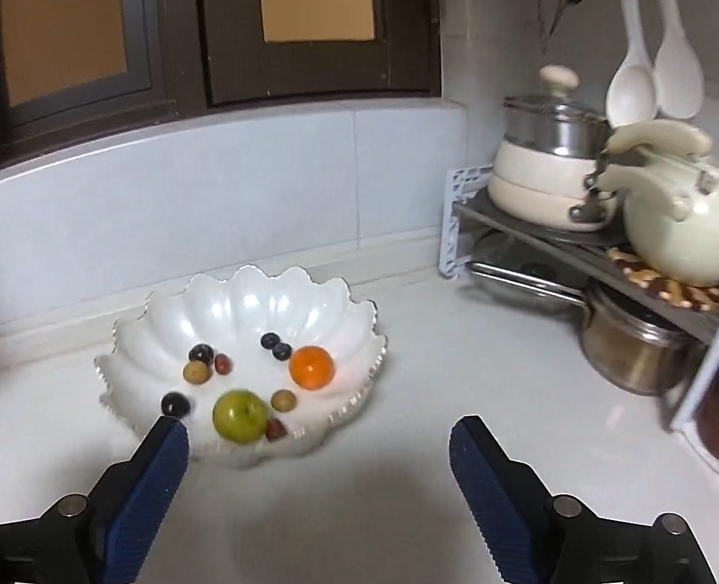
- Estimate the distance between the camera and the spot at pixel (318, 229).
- 55.7 cm
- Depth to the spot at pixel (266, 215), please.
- 51.5 cm
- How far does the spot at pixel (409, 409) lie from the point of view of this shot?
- 39.4 cm
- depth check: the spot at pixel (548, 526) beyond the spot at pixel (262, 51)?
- No
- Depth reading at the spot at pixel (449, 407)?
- 39.5 cm
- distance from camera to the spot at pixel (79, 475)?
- 29.5 cm
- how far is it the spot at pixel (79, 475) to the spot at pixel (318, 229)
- 41.9 cm
